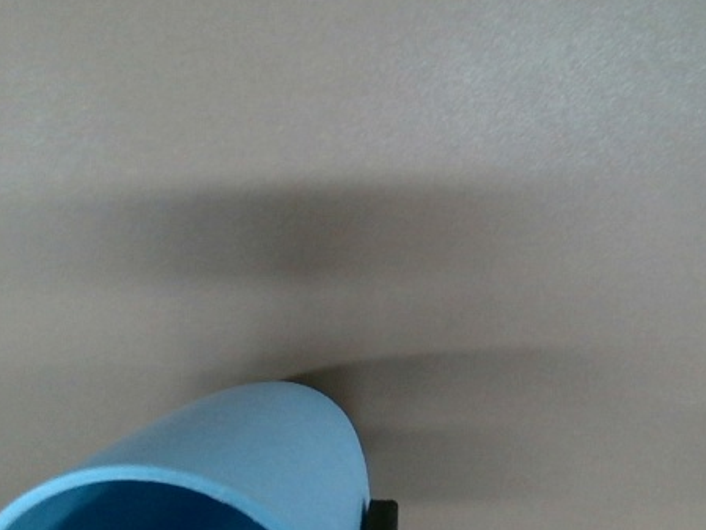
[INFO] the wall seen at (414, 137) depth value: 0.186 m
[INFO] pixel (533, 151) ↔ the cup seen at (209, 515) distance: 0.151 m
[INFO] the cup seen at (209, 515) depth value: 0.191 m
[INFO] deeper object, pixel (280, 324) vs pixel (227, 436): pixel (280, 324)
[INFO] depth reading for pixel (230, 249): 0.203 m
[INFO] pixel (445, 348) distance to camera: 0.197 m
